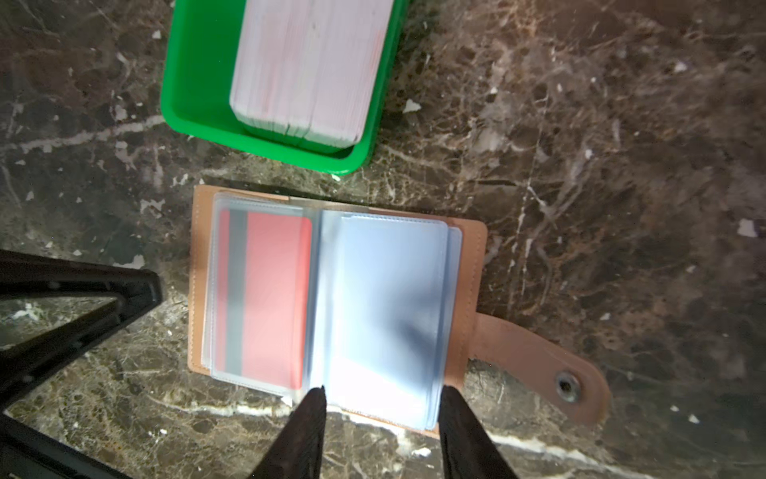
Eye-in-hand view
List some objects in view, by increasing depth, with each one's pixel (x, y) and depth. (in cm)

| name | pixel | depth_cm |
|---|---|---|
| white card stack | [307, 70] | 9.6 |
| tan leather card holder | [544, 367] | 11.0 |
| red card | [263, 260] | 13.2 |

